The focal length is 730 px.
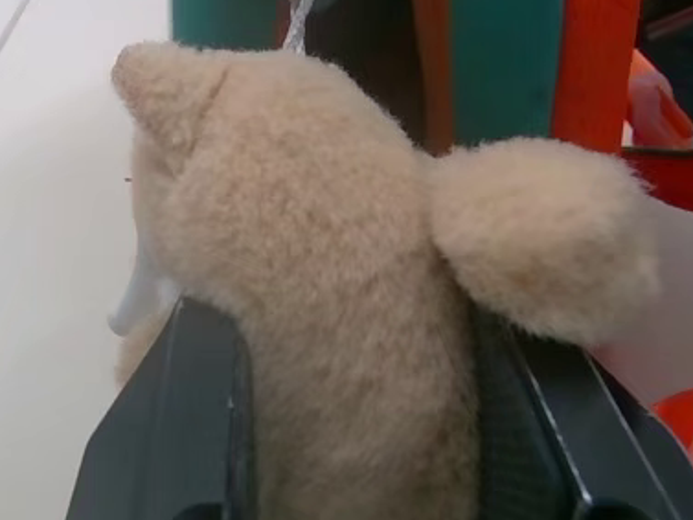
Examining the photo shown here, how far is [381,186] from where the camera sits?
81 mm

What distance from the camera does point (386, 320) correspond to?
76 millimetres

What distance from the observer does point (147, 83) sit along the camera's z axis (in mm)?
87

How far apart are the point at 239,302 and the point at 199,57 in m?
0.033

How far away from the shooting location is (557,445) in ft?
0.212

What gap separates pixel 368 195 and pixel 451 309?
0.59 inches

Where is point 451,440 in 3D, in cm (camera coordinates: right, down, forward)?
(1.1, 1.9, 7.8)

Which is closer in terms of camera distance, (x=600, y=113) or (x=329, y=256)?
(x=329, y=256)

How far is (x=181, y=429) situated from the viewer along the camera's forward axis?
0.064m

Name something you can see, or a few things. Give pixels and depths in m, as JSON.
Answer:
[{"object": "beige plush cat charm", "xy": [352, 337], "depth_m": 0.076}]

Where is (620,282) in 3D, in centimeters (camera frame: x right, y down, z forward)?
(2.6, 0.2, 7.2)

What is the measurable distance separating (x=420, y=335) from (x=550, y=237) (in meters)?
0.017

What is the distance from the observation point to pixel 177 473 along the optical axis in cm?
6.2

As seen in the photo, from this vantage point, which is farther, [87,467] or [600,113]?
[600,113]

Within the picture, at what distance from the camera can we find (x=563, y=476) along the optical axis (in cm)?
6.4

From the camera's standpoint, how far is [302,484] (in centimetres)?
8.0
